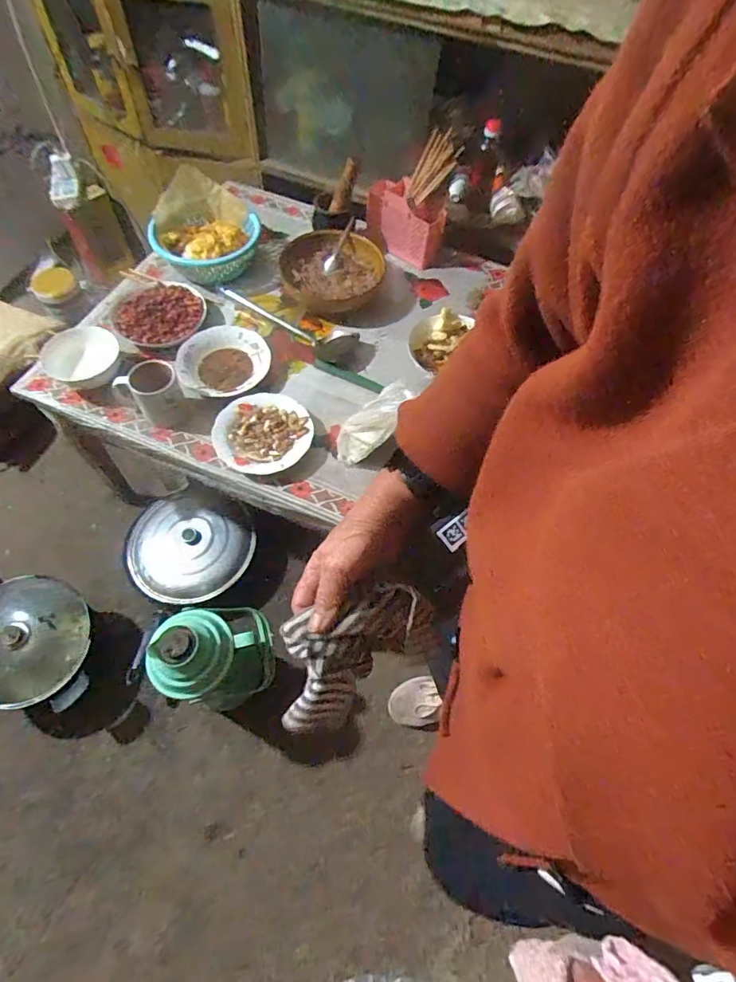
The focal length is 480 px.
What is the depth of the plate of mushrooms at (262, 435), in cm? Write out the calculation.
Edge pixels: (211, 434), (314, 434)
Physical size ≈ 18.5 cm
Apparent size = 314 − 211 = 103 px
Distance = focal length × physical size ÷ apparent size = 480 × 18.5 ÷ 103 = 86.2 cm
